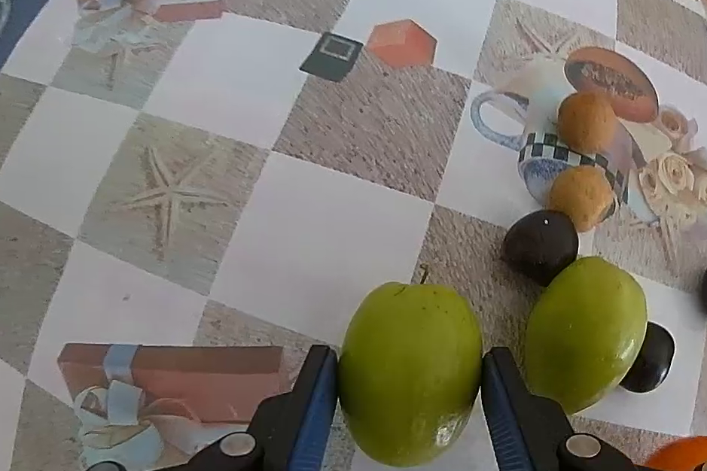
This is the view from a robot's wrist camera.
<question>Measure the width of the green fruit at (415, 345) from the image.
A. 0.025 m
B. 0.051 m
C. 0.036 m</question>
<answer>C</answer>
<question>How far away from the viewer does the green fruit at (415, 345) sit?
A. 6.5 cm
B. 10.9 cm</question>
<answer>B</answer>
